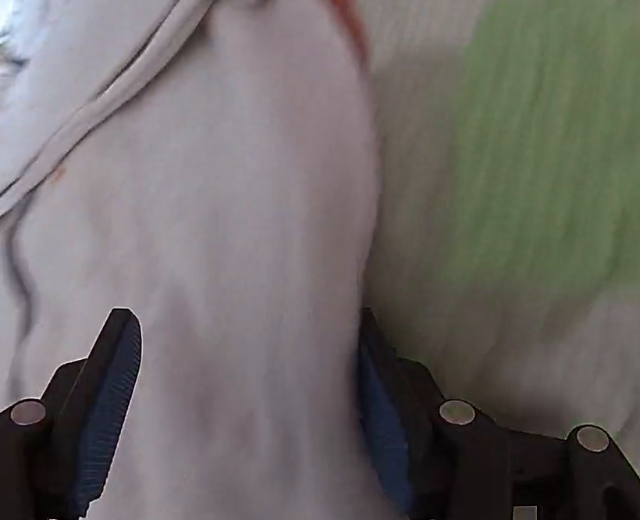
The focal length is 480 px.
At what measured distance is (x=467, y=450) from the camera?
76mm

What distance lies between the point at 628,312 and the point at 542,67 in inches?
2.84

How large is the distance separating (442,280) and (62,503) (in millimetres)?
106

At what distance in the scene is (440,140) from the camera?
0.138m

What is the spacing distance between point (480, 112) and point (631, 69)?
0.049 m

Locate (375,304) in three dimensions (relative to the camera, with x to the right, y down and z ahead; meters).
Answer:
(0.017, 0.013, 0.141)

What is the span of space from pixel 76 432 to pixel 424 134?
12.2cm

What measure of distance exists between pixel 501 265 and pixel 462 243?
0.013 metres

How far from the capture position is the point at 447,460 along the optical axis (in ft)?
0.258

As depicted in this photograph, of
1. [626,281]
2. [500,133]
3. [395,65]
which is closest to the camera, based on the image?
[626,281]

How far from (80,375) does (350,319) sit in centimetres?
7.3

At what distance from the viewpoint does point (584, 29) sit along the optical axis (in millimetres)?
115

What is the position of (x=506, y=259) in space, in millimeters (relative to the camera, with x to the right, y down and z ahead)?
(50, 1, 121)

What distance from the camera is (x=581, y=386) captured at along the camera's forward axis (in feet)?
0.342

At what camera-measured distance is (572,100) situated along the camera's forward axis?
11.6 cm

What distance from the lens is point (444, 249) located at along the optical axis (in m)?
0.132

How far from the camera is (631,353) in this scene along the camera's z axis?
9.8 centimetres

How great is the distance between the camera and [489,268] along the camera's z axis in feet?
0.405

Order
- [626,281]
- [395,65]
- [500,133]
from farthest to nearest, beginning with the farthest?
[395,65] → [500,133] → [626,281]

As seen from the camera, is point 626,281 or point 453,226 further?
point 453,226

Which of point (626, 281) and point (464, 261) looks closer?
point (626, 281)

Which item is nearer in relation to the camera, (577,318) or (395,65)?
(577,318)

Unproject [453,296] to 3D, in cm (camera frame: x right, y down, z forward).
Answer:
(3.7, 1.0, 12.8)
